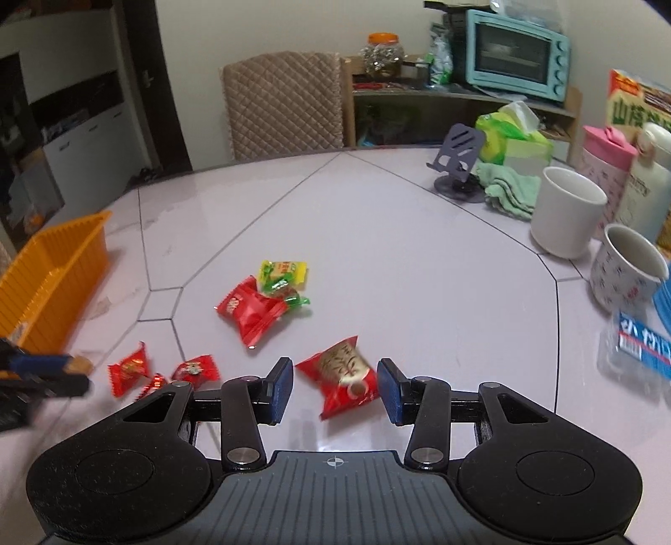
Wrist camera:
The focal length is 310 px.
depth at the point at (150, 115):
239 centimetres
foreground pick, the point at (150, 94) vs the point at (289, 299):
The point at (289, 299)
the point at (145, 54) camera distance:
194 centimetres
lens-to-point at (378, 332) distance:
25 centimetres
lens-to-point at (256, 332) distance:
24 centimetres
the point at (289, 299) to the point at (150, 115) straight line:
331 centimetres
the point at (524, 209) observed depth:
35 centimetres
